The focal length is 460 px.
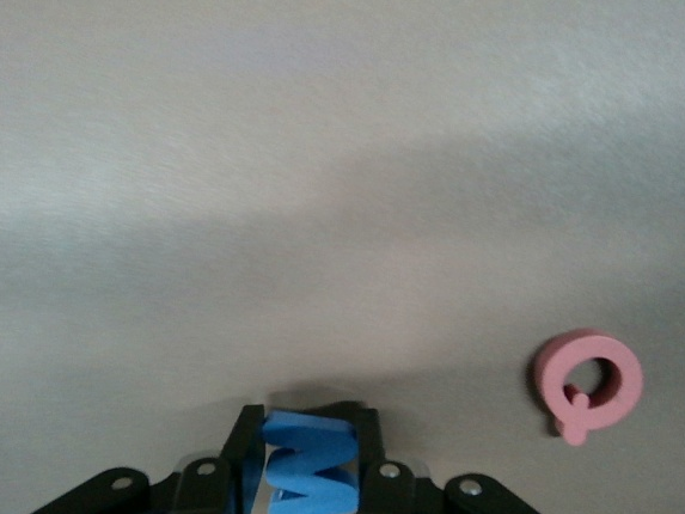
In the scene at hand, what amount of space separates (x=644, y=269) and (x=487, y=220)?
0.054 metres

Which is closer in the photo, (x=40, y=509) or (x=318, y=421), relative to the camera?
(x=40, y=509)

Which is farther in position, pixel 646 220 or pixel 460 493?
pixel 646 220

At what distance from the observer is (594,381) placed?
157 millimetres

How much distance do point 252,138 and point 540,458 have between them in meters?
0.148

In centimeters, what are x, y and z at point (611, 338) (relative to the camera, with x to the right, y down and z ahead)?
(8.7, 2.6, 14.8)

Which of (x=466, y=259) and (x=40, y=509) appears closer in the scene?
(x=40, y=509)

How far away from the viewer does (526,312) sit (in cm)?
15.4

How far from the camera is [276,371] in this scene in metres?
0.160

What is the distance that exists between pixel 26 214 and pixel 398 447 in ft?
0.497

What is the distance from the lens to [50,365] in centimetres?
16.3

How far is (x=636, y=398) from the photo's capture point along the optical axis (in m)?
0.150

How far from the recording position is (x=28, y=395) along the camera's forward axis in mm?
165

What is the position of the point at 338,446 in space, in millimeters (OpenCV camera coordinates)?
(-1, 59, 141)

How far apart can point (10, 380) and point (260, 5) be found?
0.156 m

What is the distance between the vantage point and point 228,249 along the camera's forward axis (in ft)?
0.506

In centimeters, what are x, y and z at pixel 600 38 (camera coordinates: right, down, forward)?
(7.8, -6.6, 14.1)

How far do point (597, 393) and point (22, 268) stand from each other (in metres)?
0.202

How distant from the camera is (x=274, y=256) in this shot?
15.4 cm

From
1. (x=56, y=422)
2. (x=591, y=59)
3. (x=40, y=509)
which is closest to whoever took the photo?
(x=40, y=509)

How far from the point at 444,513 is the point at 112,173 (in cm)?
14.0

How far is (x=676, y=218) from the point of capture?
0.486 ft

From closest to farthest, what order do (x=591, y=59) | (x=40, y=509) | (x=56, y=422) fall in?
(x=40, y=509) → (x=591, y=59) → (x=56, y=422)
